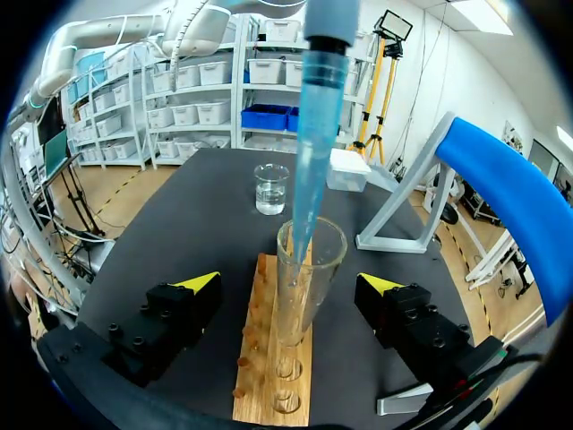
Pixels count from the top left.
1. Along the viewing direction, how far away is the spot at pixel (438,138) (inches)? Just the number.
7.3
2. From where this photo was taken, how far away is the wooden rack at pixel (269,358) (inches)? Just the number.
6.2
3. Let me know the depth of the white tip box at pixel (348,171). Measure in inches. Just the number.
17.3
4. What's the depth of the spot at pixel (353,315) in this frame (inches)? Just the number.
8.7
